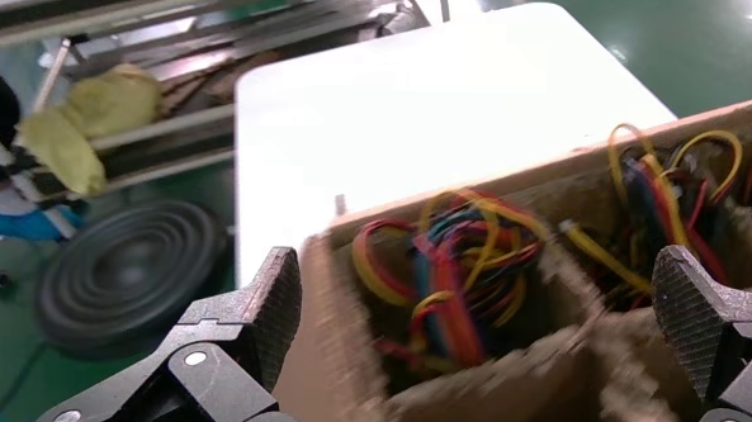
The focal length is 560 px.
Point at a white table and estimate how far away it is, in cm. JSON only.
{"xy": [406, 102], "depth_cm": 81.8}
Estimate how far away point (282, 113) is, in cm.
84.7
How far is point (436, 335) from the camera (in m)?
0.233
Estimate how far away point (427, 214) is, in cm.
26.2
